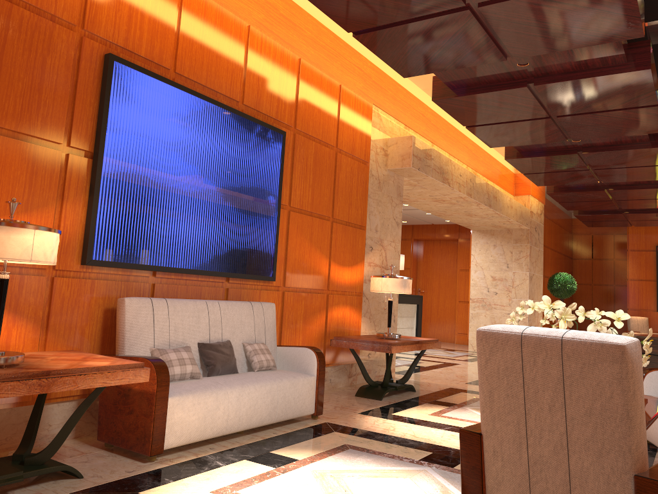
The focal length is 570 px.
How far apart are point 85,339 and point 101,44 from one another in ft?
6.61

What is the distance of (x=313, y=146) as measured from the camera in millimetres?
6047

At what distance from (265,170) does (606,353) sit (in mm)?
3948

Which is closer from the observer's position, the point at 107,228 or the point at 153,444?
the point at 153,444

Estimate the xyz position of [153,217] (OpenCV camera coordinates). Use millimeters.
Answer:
(-1288, -48, 4189)

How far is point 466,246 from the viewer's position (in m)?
14.6

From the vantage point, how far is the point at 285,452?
3711 mm

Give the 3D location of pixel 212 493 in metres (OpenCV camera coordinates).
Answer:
(-0.59, 1.37, 2.90)

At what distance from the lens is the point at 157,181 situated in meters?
4.22

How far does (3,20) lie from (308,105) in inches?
123

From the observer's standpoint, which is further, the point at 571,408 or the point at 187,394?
the point at 187,394

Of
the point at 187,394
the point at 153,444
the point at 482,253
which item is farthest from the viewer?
the point at 482,253

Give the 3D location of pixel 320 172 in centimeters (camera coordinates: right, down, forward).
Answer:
(-9, -55, 614)

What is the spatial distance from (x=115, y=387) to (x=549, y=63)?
4.73 meters

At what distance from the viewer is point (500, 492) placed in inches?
78.7

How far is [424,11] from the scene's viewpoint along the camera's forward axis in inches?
176

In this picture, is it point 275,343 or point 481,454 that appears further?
point 275,343

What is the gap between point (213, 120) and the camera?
4.73 m

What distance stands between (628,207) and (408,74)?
8630 mm

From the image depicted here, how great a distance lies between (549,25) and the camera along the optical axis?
4.57 metres

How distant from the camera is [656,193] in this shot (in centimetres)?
1066

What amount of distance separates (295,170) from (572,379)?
4260mm

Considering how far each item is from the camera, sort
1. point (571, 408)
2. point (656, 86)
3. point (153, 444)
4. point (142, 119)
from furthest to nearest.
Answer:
point (656, 86), point (142, 119), point (153, 444), point (571, 408)
